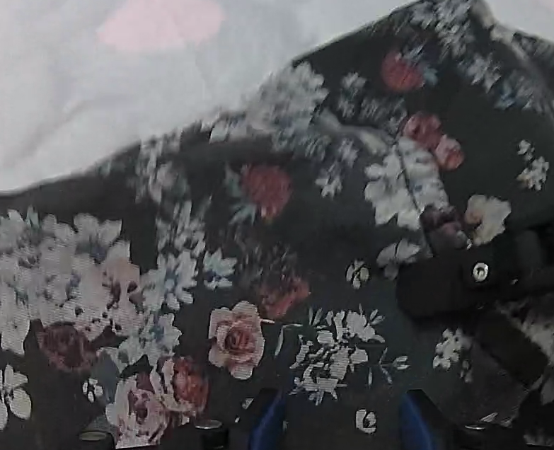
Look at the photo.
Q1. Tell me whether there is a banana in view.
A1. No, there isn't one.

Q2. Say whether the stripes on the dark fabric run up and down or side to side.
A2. Neither; the fabric has a flower print, not stripes.

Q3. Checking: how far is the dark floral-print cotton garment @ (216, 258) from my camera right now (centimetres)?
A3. 17.3 centimeters

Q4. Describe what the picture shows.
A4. A dark fabric printed with red, pink and white flowers lies on a pale surface with a pink patch, with black gripper parts visible at the right and bottom edges.

